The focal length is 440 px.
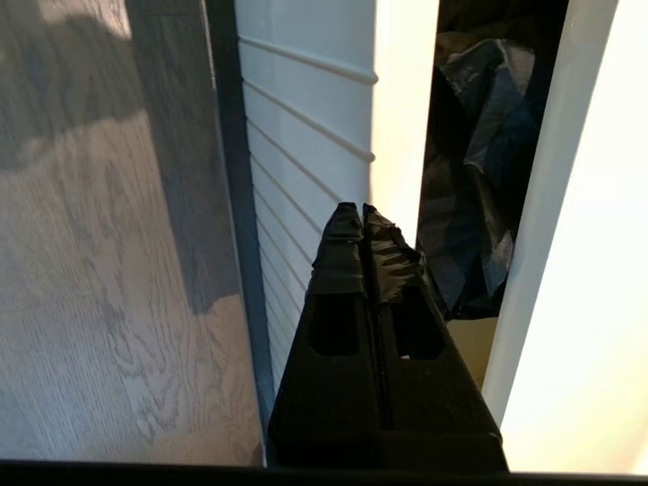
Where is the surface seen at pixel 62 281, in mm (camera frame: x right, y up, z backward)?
(-319, -46, -521)

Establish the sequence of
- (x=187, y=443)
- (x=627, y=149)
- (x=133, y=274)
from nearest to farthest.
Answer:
(x=627, y=149) → (x=133, y=274) → (x=187, y=443)

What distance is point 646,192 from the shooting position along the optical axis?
0.182 meters

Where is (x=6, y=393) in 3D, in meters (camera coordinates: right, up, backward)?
(-0.415, -0.197, -0.554)

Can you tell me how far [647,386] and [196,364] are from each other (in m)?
0.562

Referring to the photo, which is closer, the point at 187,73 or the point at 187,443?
the point at 187,73

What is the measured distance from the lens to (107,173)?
488mm

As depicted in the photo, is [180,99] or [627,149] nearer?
[627,149]

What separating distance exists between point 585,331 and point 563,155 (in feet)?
0.350

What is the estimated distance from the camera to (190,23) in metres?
0.454

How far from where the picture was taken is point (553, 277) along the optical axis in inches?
7.23

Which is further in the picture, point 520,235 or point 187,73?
point 187,73

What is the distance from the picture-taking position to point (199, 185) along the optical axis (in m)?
0.538

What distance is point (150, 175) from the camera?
0.508 metres

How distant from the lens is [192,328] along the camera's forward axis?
2.057 feet

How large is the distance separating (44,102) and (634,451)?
0.615 metres

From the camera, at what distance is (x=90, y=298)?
0.545m

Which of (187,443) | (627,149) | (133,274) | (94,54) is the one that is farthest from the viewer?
(187,443)

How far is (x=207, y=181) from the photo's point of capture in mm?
540

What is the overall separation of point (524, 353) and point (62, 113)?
0.475 m

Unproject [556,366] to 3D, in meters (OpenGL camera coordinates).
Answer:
(0.119, -0.063, -0.222)

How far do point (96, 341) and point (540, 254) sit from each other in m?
0.573

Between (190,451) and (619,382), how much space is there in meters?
0.684
